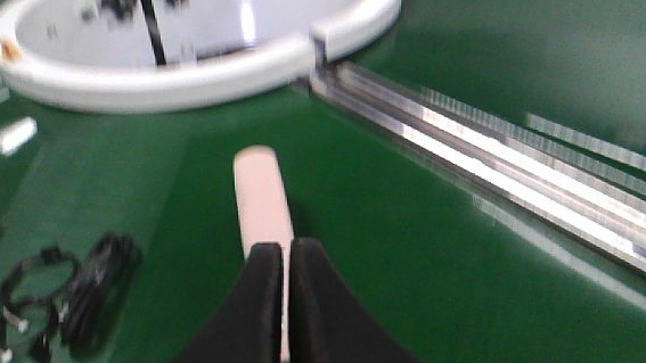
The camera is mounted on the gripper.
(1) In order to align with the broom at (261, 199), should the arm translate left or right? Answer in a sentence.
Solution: I'm going with left.
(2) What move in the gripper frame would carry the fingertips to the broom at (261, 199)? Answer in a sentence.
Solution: It's 14 millimeters to the left, 128 millimeters down and 287 millimeters forward in the gripper's frame.
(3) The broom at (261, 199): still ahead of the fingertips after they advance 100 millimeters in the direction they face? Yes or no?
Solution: yes
